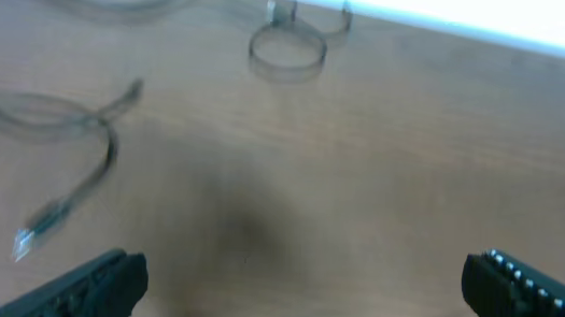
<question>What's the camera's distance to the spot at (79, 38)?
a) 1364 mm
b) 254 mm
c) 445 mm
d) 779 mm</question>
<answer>c</answer>
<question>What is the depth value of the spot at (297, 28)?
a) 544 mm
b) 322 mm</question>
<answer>a</answer>
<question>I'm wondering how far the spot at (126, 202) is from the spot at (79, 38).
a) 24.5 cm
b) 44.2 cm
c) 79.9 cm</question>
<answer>a</answer>
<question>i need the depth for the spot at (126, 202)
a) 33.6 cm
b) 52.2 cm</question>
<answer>a</answer>
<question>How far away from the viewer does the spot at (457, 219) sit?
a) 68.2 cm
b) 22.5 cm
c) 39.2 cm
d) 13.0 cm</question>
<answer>c</answer>
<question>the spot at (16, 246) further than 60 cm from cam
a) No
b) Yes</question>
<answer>a</answer>
